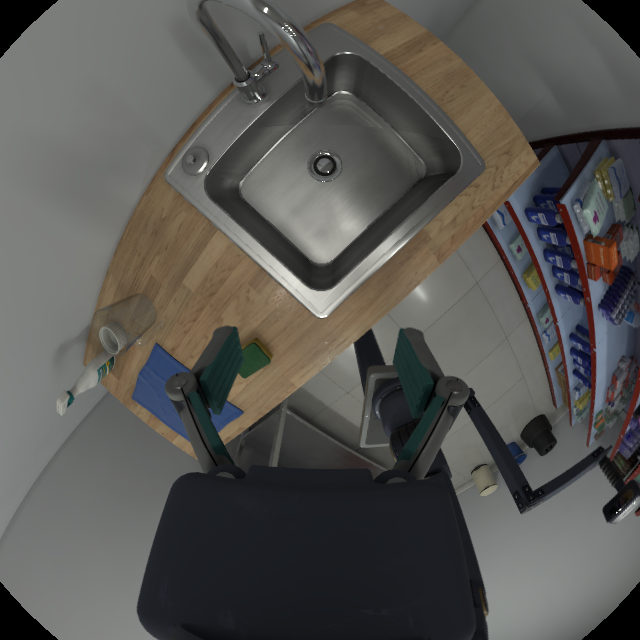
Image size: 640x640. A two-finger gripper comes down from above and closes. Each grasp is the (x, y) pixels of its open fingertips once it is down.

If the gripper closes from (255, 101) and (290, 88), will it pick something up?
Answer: No

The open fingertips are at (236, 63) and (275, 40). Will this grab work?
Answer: Yes

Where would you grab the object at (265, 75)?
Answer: [[244, 75], [268, 87]]

